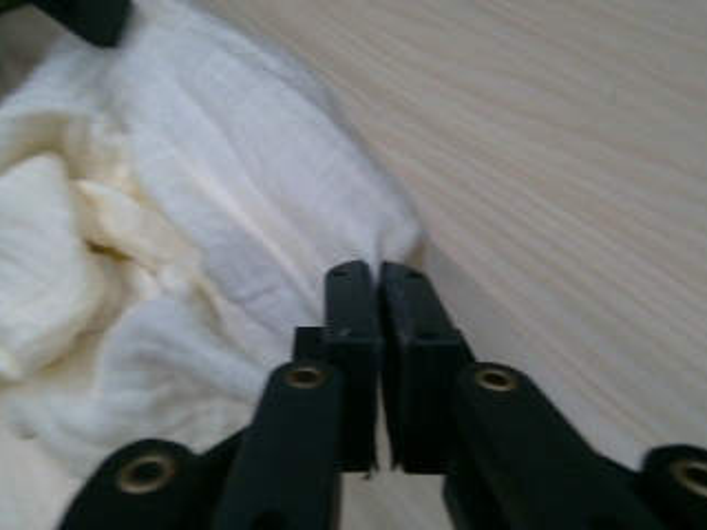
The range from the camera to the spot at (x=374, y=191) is 0.125 metres.
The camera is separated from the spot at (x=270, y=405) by 0.062 metres.
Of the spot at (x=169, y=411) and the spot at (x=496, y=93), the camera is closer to the spot at (x=169, y=411).
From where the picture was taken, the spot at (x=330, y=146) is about 0.135 metres away.
